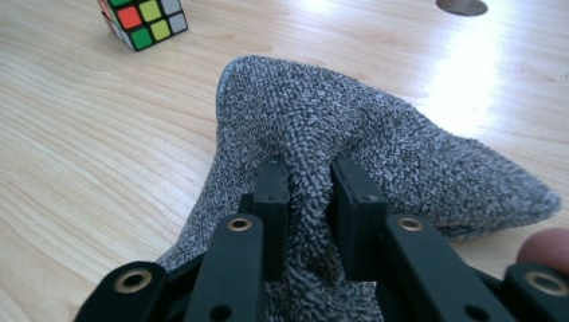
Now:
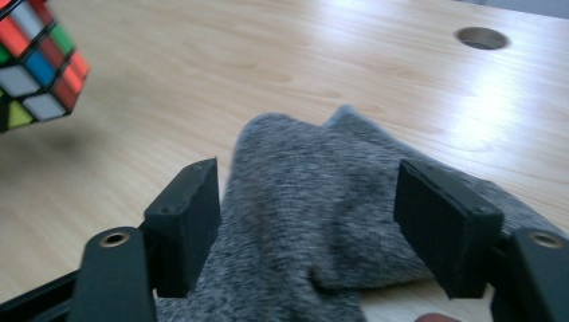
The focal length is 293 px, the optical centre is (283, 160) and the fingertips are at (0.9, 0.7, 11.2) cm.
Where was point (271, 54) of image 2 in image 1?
[250, 24]
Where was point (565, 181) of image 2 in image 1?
[548, 138]
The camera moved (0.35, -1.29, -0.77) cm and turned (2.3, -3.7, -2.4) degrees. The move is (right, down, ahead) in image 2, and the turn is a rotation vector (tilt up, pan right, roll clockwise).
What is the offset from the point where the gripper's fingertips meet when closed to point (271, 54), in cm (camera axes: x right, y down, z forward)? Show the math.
Match in image 1: (250, 24)
Lens distortion: small
Without the rotation = (250, 24) rotated by (-2.3, 3.7, 2.4) degrees = (275, 38)
Shift in y = 38 − 54 = -16 px
Pixels from centre = 38 − 160 = -122 px
Depth = (focal length × move down − pixels from centre × move ahead) / shift = (293 × (-1.29) − (-122) × (-0.77)) / (-16) = (-377.97 − 93.94) / (-16) = -471.91 / (-16) = 29.5 cm
Right of the camera = (x − centre x) × depth / focal length = (271 − 283) × 29.5 / 293 = -1.2 cm
Down from the camera = (y − centre y) × depth / focal length = (54 − 160) × 29.5 / 293 = -10.7 cm
From the fingertips = (right, down, depth) − fingertips = (-1.2, -10.7, 29.5) − (0.9, 0.7, 11.2) = (-2.1, -11.4, 18.3) cm
Between the fingers? no
